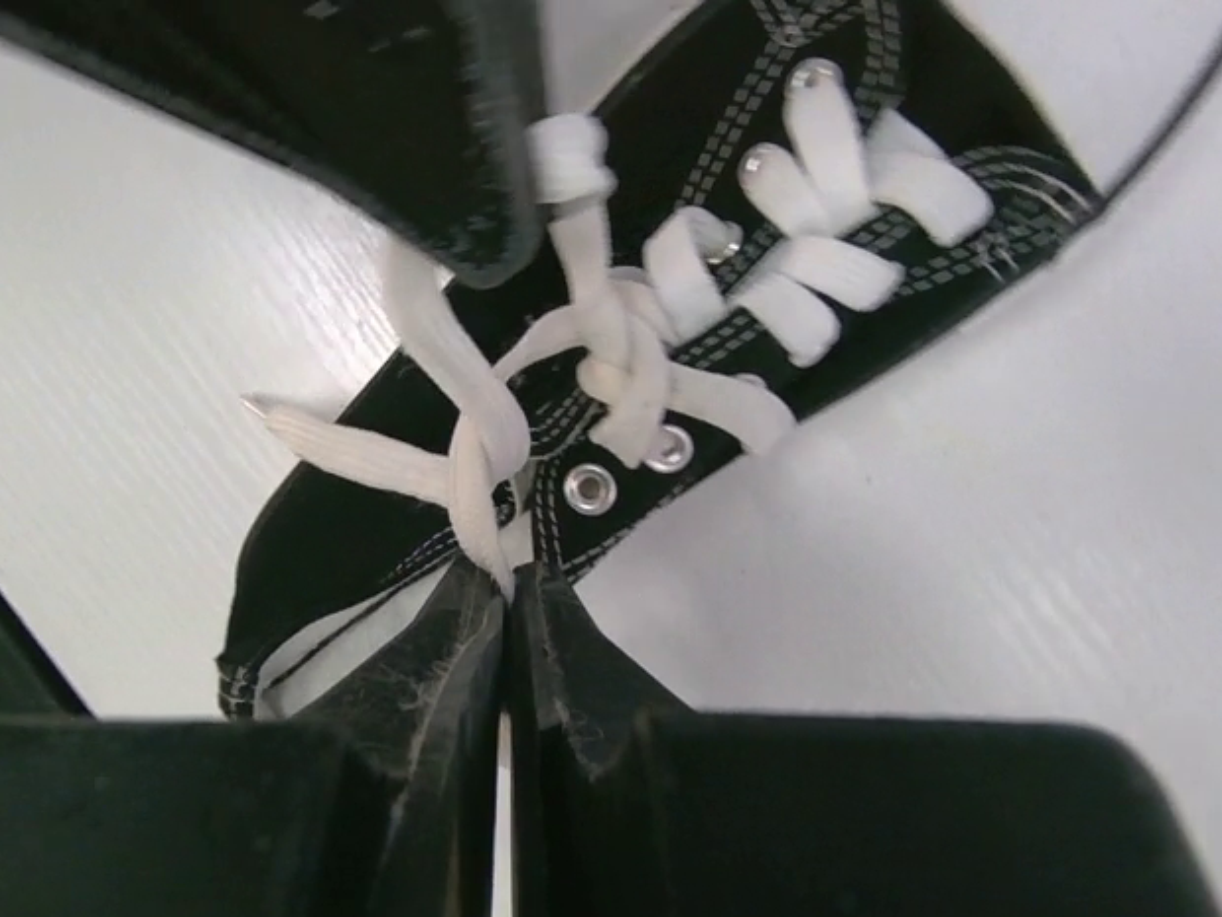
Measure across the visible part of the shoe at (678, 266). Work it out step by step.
True span ≈ 18.3 cm
Edge pixels: (241, 559), (995, 55)
Span in pixels = √((995 - 241)² + (559 - 55)²) = 907 px
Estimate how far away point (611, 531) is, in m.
0.164
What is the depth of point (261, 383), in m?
0.230
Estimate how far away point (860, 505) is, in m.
0.205
